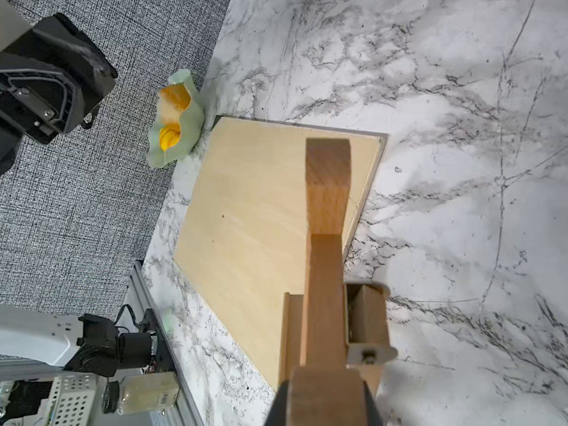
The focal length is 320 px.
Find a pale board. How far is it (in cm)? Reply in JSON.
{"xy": [242, 239], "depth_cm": 48.8}
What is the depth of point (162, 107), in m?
0.692
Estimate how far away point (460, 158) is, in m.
0.271
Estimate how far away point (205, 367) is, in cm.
49.6
